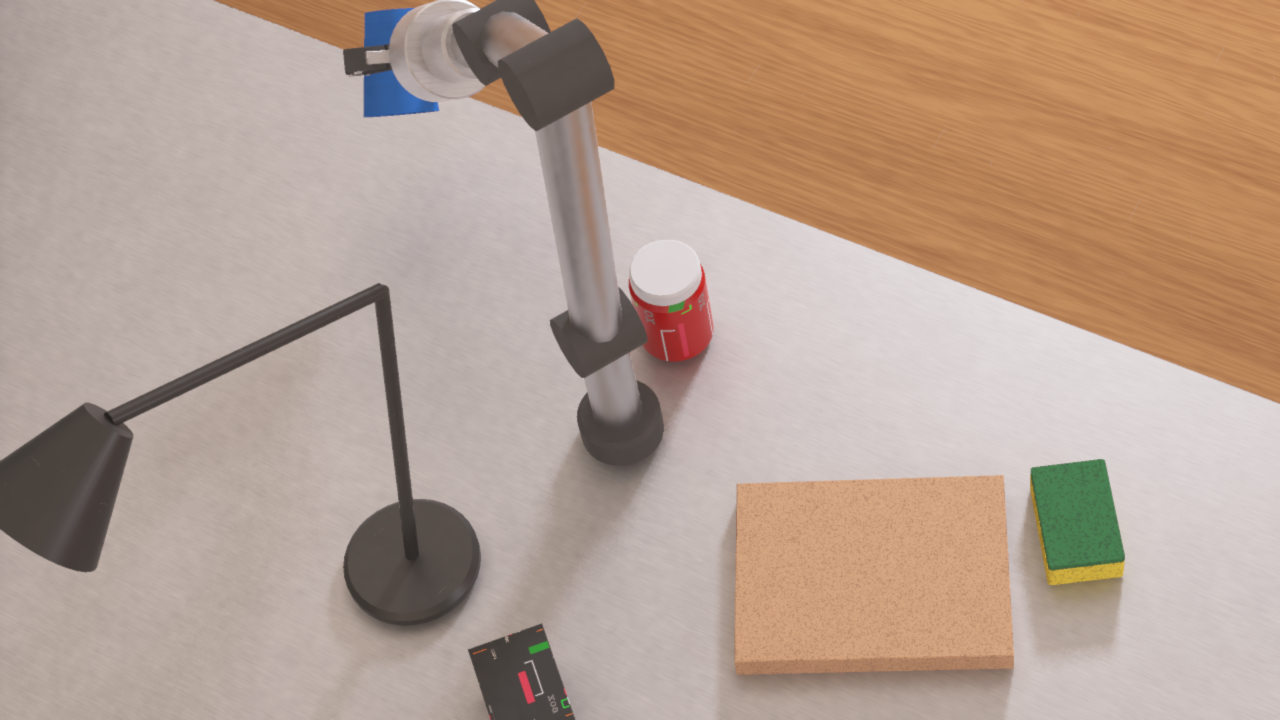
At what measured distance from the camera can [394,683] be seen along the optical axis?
1.98 metres

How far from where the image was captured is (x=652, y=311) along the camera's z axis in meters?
2.06

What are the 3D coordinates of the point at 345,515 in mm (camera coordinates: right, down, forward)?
(-254, 134, 2078)

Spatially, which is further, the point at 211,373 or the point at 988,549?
the point at 988,549

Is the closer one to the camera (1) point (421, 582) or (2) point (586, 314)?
(2) point (586, 314)

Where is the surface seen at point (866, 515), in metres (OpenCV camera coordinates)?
(0.187, 0.129, 1.989)

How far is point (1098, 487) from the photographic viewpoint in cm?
196.8

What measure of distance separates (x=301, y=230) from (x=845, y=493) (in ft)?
1.96

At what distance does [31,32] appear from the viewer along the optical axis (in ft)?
7.99

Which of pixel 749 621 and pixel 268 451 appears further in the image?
pixel 268 451

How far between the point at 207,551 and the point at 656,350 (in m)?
0.43

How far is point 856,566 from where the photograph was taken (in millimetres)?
1964

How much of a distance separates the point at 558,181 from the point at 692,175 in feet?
4.54

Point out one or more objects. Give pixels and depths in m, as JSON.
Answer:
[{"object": "box", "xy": [872, 576], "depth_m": 1.957}, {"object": "jar", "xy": [671, 300], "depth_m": 2.042}]

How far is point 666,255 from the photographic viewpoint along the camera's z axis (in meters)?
2.06

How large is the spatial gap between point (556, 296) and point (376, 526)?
281 mm

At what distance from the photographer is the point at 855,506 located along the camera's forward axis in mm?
1995

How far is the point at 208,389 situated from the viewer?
2168mm
